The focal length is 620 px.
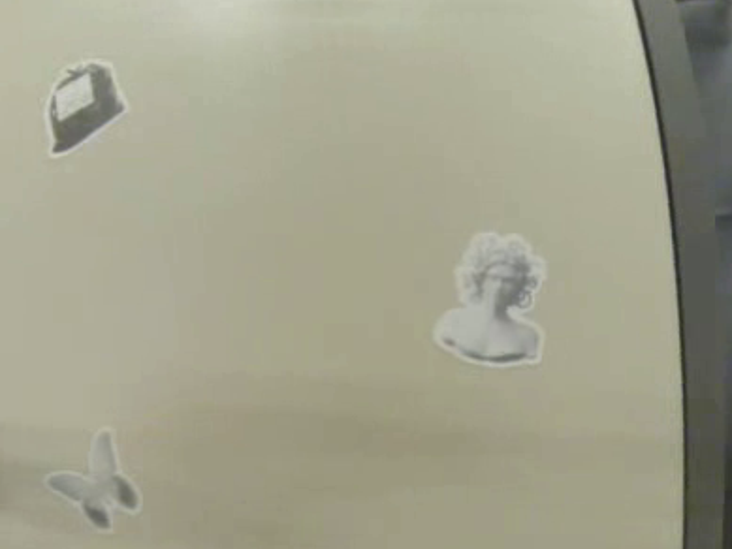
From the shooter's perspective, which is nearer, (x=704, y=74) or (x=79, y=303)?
(x=79, y=303)

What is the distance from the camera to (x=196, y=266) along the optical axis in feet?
0.643

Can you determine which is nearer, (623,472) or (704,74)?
(623,472)

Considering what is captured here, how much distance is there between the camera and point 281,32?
0.198 metres

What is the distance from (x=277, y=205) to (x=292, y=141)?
0.080ft

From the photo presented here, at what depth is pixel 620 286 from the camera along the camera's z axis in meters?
0.179

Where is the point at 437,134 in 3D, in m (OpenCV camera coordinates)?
(0.020, -0.051, 0.189)

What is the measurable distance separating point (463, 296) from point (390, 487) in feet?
0.242

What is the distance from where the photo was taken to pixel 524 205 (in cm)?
18.4

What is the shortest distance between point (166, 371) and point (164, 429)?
0.074 feet

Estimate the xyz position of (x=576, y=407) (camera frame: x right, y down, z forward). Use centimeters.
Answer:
(6.7, 4.6, 17.8)

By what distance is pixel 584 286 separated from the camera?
0.180 m

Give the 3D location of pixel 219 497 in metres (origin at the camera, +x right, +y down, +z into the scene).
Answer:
(-0.053, 0.082, 0.190)

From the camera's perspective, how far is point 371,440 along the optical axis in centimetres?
18.5

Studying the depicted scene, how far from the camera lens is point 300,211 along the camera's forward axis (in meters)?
0.192

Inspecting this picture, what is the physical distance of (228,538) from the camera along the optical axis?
190 millimetres

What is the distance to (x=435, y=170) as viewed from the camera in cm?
18.8

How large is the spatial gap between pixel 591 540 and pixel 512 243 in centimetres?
11.7

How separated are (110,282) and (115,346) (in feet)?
0.082

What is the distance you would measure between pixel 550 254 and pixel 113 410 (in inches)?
6.23
